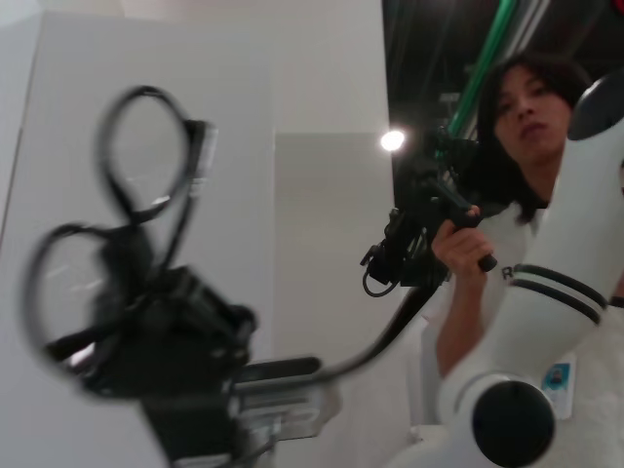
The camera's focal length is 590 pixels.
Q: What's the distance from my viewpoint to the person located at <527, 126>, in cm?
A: 111.1 cm
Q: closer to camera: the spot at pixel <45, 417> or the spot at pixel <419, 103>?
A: the spot at pixel <45, 417>
